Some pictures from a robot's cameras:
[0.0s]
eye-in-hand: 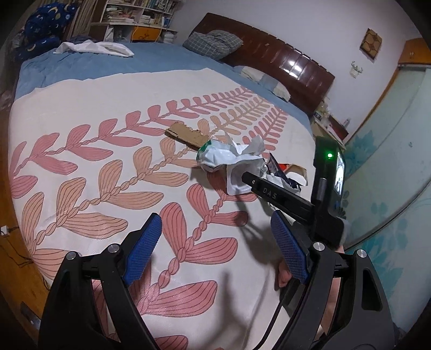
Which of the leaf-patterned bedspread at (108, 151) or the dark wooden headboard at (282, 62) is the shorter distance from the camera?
the leaf-patterned bedspread
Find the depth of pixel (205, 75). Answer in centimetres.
about 87.3 cm
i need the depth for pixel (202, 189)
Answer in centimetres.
about 27.8 cm
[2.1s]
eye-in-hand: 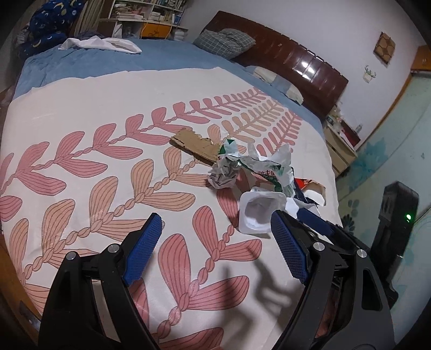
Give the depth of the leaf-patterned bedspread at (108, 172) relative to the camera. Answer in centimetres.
about 20.0 cm
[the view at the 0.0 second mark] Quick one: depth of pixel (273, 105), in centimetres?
about 93.9 cm
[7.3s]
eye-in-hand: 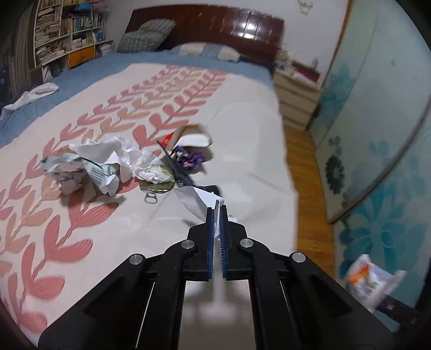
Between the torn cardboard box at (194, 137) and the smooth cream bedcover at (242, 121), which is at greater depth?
the smooth cream bedcover
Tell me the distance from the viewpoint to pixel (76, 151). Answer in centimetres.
about 16.8 cm
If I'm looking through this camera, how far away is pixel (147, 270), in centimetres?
about 6.5 cm
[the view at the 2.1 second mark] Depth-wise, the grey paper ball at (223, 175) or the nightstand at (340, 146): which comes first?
the grey paper ball
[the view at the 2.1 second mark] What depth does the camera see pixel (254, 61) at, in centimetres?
about 160.0 cm
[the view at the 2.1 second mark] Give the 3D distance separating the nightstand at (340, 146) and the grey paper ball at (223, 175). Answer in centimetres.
about 176.4 cm
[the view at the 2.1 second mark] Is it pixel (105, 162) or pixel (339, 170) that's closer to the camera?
pixel (105, 162)
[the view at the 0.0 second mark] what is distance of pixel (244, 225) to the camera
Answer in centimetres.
about 24.7 cm
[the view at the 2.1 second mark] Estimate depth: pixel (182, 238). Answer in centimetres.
about 18.2 cm
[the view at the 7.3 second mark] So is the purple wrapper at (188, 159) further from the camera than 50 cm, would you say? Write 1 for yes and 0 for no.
0
